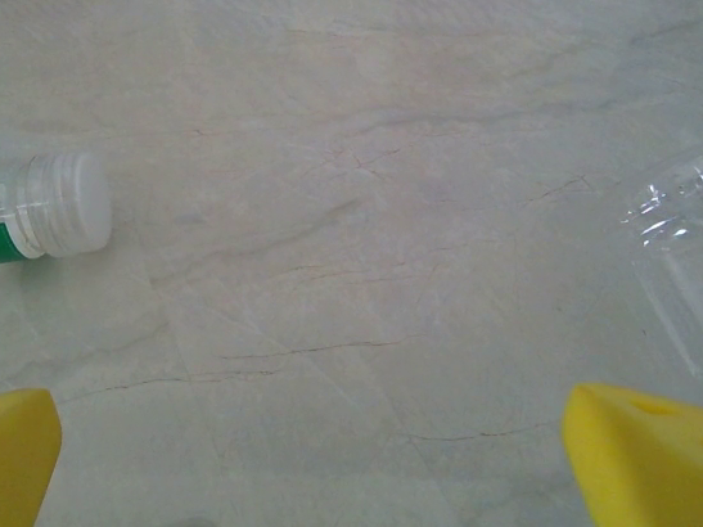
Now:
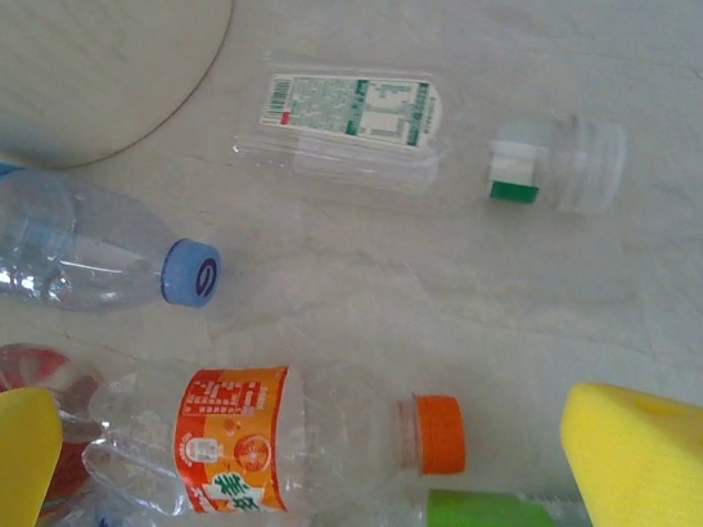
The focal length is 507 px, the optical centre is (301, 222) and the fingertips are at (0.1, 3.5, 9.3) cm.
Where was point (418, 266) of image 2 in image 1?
out of view
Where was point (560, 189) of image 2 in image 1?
[33, 228]
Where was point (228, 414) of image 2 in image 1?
out of view
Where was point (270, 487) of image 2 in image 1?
out of view
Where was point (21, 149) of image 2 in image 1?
out of view
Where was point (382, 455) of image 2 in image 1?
out of view
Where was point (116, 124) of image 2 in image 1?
out of view
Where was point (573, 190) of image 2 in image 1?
[42, 221]
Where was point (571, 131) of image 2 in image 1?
[31, 168]
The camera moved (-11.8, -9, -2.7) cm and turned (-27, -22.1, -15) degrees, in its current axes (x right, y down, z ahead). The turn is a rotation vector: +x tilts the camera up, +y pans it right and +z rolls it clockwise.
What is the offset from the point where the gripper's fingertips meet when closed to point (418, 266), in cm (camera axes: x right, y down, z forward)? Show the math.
In image 1: out of view, so can't triangulate
Estimated depth ~ 24.8 cm
Right of the camera = (x - centre x) * depth / focal length = (418 - 301) * 24.8 / 507 = 5.7 cm
Down from the camera = (y - centre y) * depth / focal length = (266 - 222) * 24.8 / 507 = 2.2 cm
Offset = (right, down, depth) - fingertips = (5.7, 2.2, 24.8) - (0.1, 3.5, 9.3) = (5.6, -1.3, 15.5) cm
If I closed now, would that point be between the fingertips? no
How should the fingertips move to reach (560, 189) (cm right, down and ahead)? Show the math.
In image 1: (33, 228)
Lens distortion: small
With the camera's turn undone = (33, 228) rotated by (27, 22.1, 15) degrees = (271, -63)
Disparity in x = 271 - 560 = -289 px
Pixels from centre = 271 - 301 = -30 px
Depth = (focal length * move right - pixels from centre * move ahead) / disparity = (507 * (-11.8) - (-30) * (-2.7)) / (-289) = (-5982.6 - 81) / (-289) = -6063.6 / (-289) = 21.0 cm
Right of the camera ~ 10.9 cm
Down from the camera ~ -1.4 cm
Offset = (right, down, depth) - fingertips = (10.9, -1.4, 21.0) - (0.1, 3.5, 9.3) = (10.8, -4.9, 11.7) cm
If I closed now, would that point be between the fingertips? no
